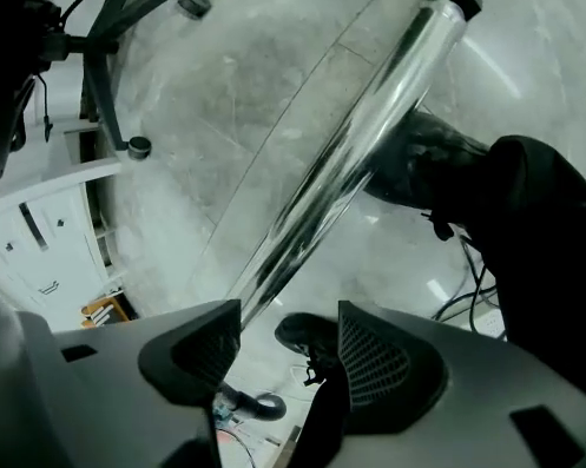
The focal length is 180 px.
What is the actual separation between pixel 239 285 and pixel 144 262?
664 mm

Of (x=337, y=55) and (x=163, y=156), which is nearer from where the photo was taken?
(x=337, y=55)

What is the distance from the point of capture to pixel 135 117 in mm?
354

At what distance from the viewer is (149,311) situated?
1.208 meters

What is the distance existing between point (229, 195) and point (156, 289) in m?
0.854

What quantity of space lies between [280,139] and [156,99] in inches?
14.66

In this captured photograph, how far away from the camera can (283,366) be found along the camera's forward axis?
20.58 inches

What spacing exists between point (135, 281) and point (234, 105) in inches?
55.55

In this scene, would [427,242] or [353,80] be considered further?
[427,242]

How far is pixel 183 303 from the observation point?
67.3 cm

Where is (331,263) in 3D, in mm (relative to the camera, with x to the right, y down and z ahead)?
(66, 51, 302)

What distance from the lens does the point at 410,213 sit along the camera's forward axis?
221 millimetres

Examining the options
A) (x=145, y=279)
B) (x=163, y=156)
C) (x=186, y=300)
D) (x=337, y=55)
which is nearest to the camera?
(x=337, y=55)

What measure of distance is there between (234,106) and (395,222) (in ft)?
1.023

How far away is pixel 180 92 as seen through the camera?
26.7 cm

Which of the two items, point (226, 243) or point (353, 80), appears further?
point (226, 243)

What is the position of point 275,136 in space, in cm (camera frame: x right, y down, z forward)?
(-2.6, -14.7, 24.5)

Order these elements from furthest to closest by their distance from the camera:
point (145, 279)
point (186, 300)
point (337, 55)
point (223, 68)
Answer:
point (145, 279), point (186, 300), point (223, 68), point (337, 55)

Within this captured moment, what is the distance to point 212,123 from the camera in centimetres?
27.3

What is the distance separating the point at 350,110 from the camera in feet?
0.628

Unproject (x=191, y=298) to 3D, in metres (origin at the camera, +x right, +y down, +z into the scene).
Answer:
(-0.377, 0.251, 0.603)

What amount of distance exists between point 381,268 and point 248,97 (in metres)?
0.345

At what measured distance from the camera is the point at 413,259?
24.4 cm
